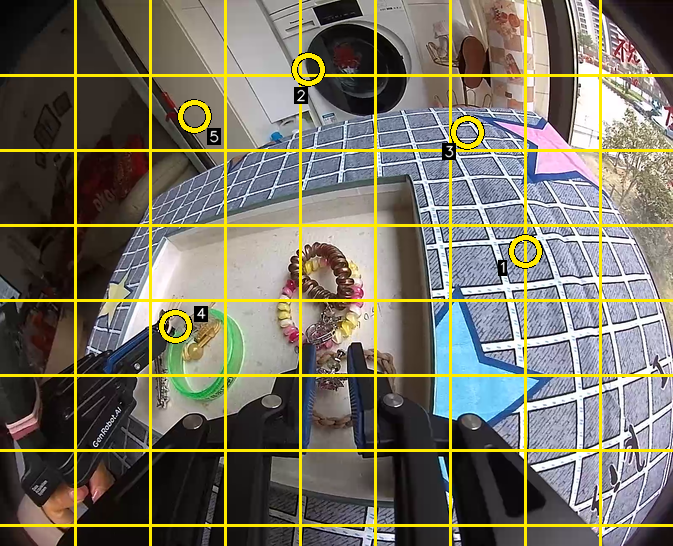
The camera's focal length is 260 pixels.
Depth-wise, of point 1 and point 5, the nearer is point 1.
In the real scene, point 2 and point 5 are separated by 57.2 centimeters, point to point.
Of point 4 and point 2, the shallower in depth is point 4.
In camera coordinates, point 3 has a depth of 23.8 centimeters.
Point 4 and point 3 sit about 39.4 centimeters from each other.
